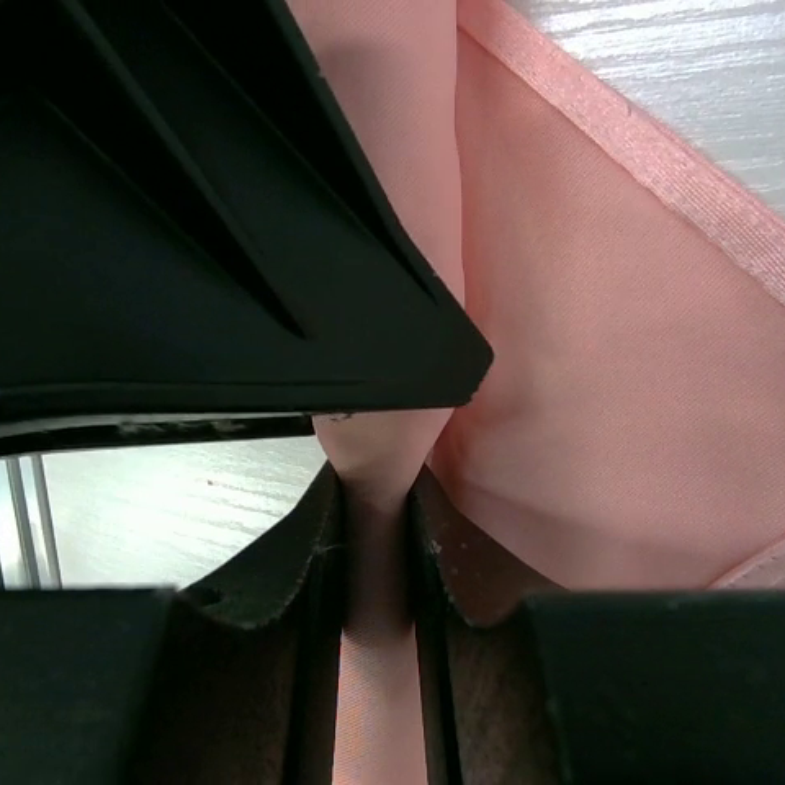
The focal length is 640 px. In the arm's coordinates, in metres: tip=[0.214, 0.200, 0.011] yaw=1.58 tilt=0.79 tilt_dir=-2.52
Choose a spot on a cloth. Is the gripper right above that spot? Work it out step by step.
Cloth: at (376, 491)
Where the gripper would land: (393, 472)
Offset right in the image ≈ 0.011 m, after correcting for the viewing angle (in raw pixels, the point is left of the landing spot)
Offset up in the image ≈ 0.006 m, after correcting for the viewing angle (in raw pixels, the point is below the landing spot)
Image right, in the arm's axes = (cos(yaw), sin(yaw)) = (cos(1.58), sin(1.58)) = (-0.009, 1.000)
Image up, in the arm's axes = (-sin(yaw), cos(yaw)) = (-1.000, -0.009)
Move = offset right × image right + offset up × image up = 0.011 × (-0.009, 1.000) + 0.006 × (-1.000, -0.009) = (-0.006, 0.011) m
Goal = tip + move = (0.214, 0.200) + (-0.006, 0.011) = (0.208, 0.211) m
Distance to move = √((-0.006)² + 0.011²) = 0.013 m
Lined up (within 0.02 m)? 0.013 < 0.02, so yes
